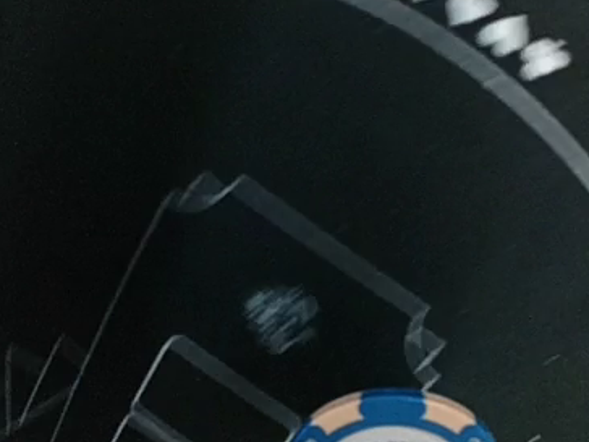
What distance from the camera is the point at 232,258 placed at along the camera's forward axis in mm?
144

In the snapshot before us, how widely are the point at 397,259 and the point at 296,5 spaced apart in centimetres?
6.8

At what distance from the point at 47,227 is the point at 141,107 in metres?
0.050

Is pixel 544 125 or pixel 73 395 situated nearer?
pixel 544 125

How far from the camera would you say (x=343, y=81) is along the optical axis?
0.128 meters

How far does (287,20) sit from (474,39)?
1.81 inches

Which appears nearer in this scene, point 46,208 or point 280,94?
point 280,94

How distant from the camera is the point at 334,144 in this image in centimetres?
13.2

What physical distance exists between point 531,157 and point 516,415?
0.233ft

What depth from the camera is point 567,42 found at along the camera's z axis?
0.113 m

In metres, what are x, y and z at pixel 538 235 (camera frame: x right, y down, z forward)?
(0.059, 0.004, 0.124)

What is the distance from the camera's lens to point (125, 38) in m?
0.139

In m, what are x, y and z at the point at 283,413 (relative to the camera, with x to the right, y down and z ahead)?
(-0.004, 0.055, 0.151)

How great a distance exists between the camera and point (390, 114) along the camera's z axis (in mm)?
127

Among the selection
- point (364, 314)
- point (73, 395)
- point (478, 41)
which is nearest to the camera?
point (478, 41)

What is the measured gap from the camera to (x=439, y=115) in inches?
4.89

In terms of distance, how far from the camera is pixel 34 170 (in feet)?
0.508

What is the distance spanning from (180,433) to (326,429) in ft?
0.301

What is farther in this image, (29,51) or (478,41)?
(29,51)

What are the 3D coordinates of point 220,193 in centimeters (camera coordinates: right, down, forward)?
(-1.9, -0.7, 14.1)

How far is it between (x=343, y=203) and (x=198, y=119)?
1.72 inches

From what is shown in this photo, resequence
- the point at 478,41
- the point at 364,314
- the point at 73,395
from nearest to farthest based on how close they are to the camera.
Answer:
1. the point at 478,41
2. the point at 364,314
3. the point at 73,395

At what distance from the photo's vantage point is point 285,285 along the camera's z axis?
0.467 ft
